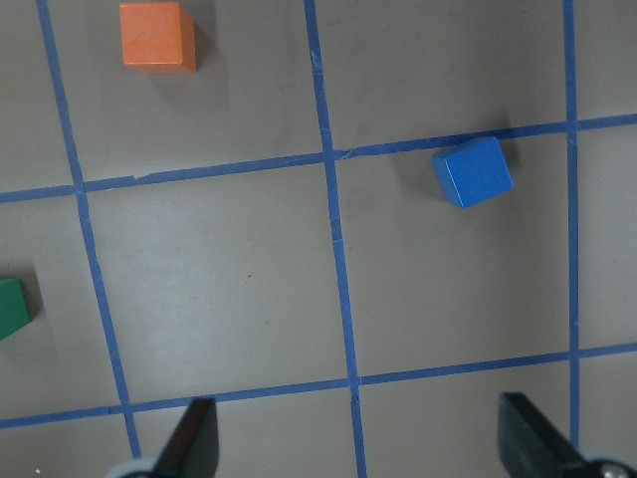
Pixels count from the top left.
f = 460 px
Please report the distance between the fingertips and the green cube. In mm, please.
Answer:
Around 427 mm.
